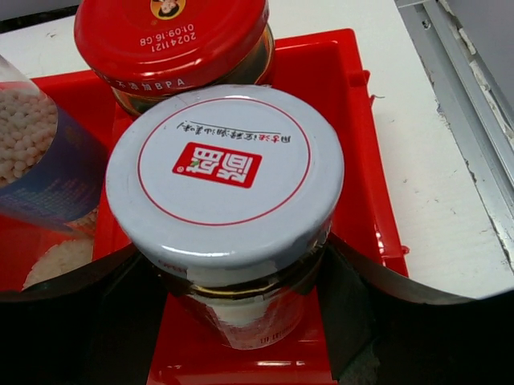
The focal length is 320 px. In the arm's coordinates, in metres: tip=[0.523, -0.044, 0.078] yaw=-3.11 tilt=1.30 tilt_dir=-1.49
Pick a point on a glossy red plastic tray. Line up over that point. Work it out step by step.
Glossy red plastic tray: pixel (365, 160)
Where the gripper would land: (243, 232)
Offset right in the picture ~ 0.057 m
Offset up in the picture ~ 0.024 m
Picture right, in the arm's axes = (cos(yaw), sin(yaw)) = (cos(-3.11), sin(-3.11)) = (-1.000, -0.032)
Picture up, in the arm's axes = (-sin(yaw), cos(yaw)) = (0.032, -1.000)
Move = offset right * picture right + offset up * picture up = 0.057 * (-1.000, -0.032) + 0.024 * (0.032, -1.000) = (-0.056, -0.026) m
New position = tip + move = (0.523, -0.044) + (-0.056, -0.026) = (0.467, -0.070) m
Length of the move = sqrt((-0.056)**2 + (-0.026)**2) = 0.062 m
Lined up before the move (within 0.02 m)? 0.062 >= 0.02, so no
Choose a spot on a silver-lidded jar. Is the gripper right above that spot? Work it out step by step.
Silver-lidded jar: pixel (225, 172)
Where the gripper would land: (243, 232)
Offset right in the picture ~ 0.011 m (measured in the arm's xy plane; from this camera angle, the point appears left of the landing spot)
Offset up in the picture ~ -0.006 m (measured in the arm's xy plane; from this camera angle, the point appears above the landing spot)
Picture right, in the arm's axes = (cos(yaw), sin(yaw)) = (cos(-3.11), sin(-3.11)) = (-1.000, -0.032)
Picture up, in the arm's axes = (-sin(yaw), cos(yaw)) = (0.032, -1.000)
Move = offset right * picture right + offset up * picture up = 0.011 * (-1.000, -0.032) + (-0.006) * (0.032, -1.000) = (-0.011, 0.006) m
New position = tip + move = (0.523, -0.044) + (-0.011, 0.006) = (0.512, -0.038) m
Length of the move = sqrt((-0.011)**2 + 0.006**2) = 0.013 m
Lined up (within 0.02 m)? 0.013 < 0.02, so yes
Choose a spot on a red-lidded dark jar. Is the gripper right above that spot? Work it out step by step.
Red-lidded dark jar: pixel (173, 36)
Where the gripper would land: (243, 232)
Offset right in the picture ~ -0.005 m
Offset up in the picture ~ 0.036 m
Picture right, in the arm's axes = (cos(yaw), sin(yaw)) = (cos(-3.11), sin(-3.11)) = (-1.000, -0.032)
Picture up, in the arm's axes = (-sin(yaw), cos(yaw)) = (0.032, -1.000)
Move = offset right * picture right + offset up * picture up = -0.005 * (-1.000, -0.032) + 0.036 * (0.032, -1.000) = (0.006, -0.036) m
New position = tip + move = (0.523, -0.044) + (0.006, -0.036) = (0.529, -0.080) m
Length of the move = sqrt(0.006**2 + (-0.036)**2) = 0.036 m
Lined up (within 0.02 m)? 0.036 >= 0.02, so no
